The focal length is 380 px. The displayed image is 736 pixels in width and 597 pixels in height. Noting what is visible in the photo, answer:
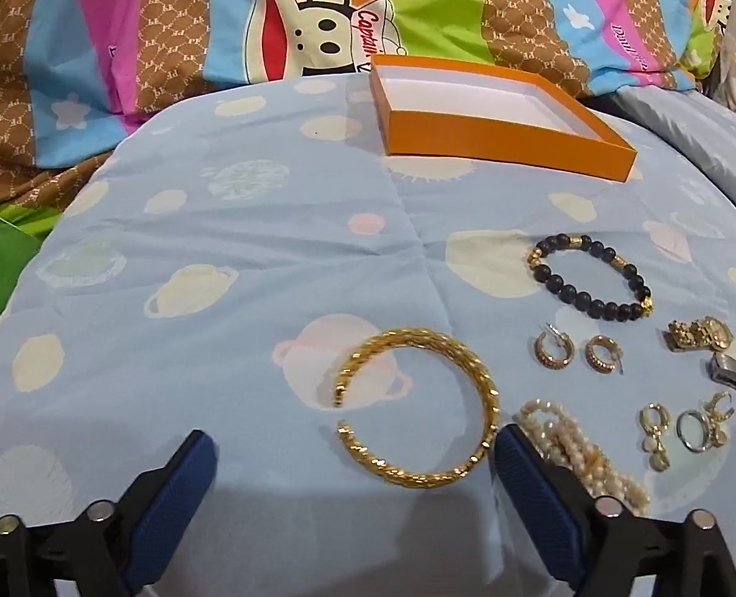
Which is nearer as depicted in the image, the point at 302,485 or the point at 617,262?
the point at 302,485

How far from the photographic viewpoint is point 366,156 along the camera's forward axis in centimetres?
24.4

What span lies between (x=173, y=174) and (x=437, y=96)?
10.32 inches

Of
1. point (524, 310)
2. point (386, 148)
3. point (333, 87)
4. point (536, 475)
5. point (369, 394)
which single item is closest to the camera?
point (536, 475)

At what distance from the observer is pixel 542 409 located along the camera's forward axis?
0.126 m

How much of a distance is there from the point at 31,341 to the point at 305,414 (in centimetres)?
15.1

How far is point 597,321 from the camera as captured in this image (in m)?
0.154

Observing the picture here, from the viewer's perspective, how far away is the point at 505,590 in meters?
0.084

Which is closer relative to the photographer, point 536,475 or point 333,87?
point 536,475

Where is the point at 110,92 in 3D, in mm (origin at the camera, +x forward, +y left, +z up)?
(398, 366, 309)

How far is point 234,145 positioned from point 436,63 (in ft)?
0.847

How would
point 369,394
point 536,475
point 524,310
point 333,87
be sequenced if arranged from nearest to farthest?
point 536,475 → point 369,394 → point 524,310 → point 333,87

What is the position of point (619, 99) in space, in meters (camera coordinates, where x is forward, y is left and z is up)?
(0.433, -0.390, 0.314)

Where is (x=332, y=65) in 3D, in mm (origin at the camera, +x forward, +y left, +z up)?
(413, 41, 294)

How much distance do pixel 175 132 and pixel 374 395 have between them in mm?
299

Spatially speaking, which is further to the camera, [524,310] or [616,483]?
[524,310]

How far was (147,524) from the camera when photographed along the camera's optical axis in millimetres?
61

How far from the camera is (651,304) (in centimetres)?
15.6

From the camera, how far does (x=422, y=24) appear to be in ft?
1.423

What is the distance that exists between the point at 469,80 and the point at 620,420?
0.399 metres

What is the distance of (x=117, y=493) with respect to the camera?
97 millimetres

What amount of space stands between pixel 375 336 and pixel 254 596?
0.334ft

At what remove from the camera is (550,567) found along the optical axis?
0.063 m
